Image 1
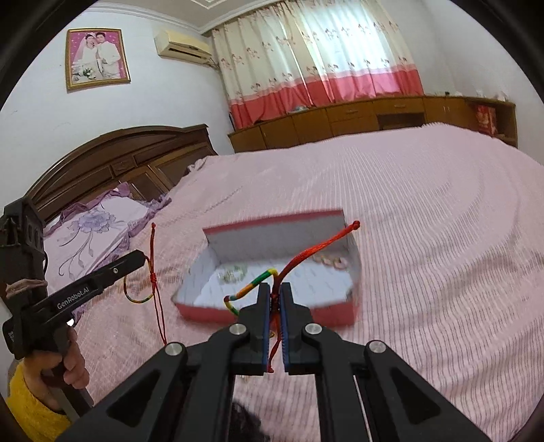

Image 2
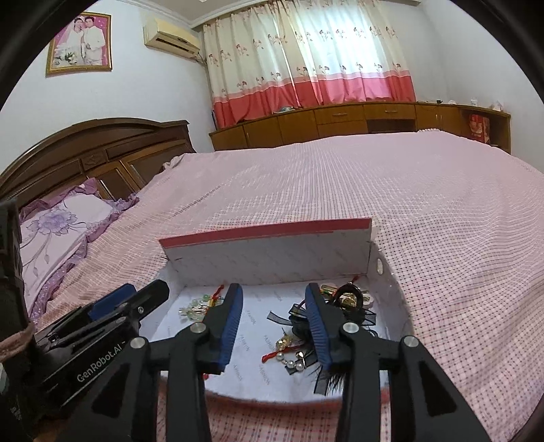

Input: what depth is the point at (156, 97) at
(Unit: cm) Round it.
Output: The point at (156, 97) sits about 134 cm away.
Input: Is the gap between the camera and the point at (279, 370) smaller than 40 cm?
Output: yes
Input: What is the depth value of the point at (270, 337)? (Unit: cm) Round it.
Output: Roughly 20 cm.
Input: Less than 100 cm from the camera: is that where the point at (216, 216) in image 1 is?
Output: yes
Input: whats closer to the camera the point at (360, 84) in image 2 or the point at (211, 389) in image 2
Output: The point at (211, 389) in image 2, it seems.
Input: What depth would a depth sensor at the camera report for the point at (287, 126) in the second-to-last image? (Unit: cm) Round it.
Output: I'd say 192 cm.
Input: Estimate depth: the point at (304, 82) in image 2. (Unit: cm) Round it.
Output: Around 187 cm.
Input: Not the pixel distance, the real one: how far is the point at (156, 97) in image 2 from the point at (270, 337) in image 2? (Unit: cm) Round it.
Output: Best guess: 202 cm.
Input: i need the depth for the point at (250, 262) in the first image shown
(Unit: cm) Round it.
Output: It's roughly 42 cm from the lens.
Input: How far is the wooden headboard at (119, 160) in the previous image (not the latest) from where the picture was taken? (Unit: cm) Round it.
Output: 96 cm, roughly.
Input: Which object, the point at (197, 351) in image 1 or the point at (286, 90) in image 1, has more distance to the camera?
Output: The point at (286, 90) in image 1 is more distant.
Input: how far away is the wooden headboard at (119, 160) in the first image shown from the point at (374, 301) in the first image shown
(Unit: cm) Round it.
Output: 141 cm or so.
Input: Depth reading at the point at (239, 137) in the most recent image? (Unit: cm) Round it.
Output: I'd estimate 193 cm.
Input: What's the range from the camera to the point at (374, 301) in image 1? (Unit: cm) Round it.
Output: 24 cm.
